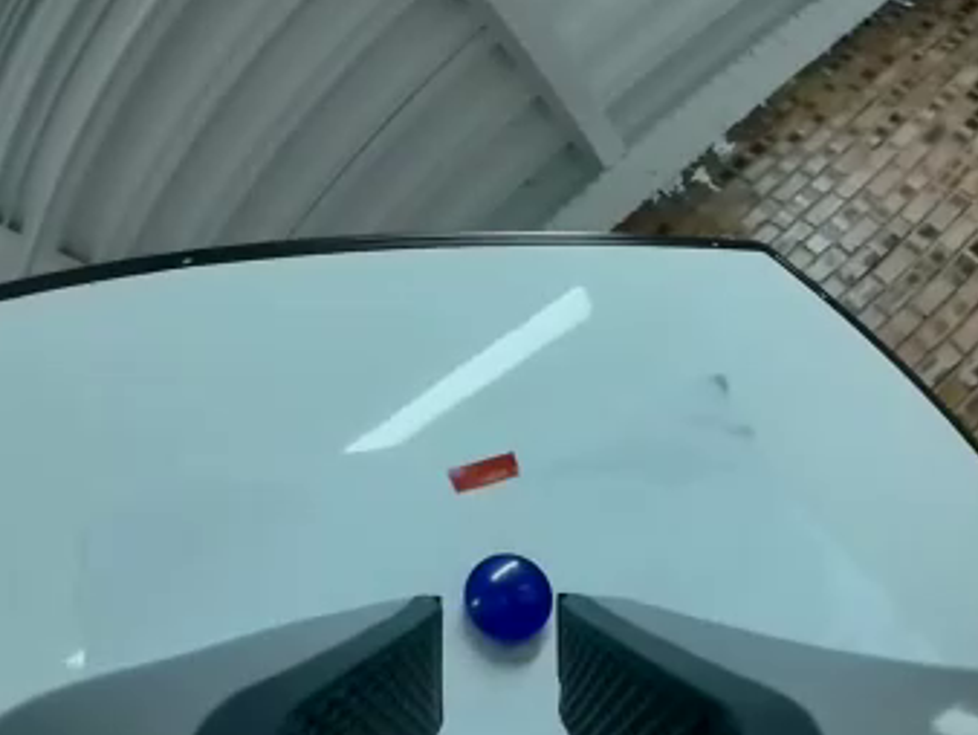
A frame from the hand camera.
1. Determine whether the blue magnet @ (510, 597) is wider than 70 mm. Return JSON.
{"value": false}
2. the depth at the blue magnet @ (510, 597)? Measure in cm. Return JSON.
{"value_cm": 12.7}
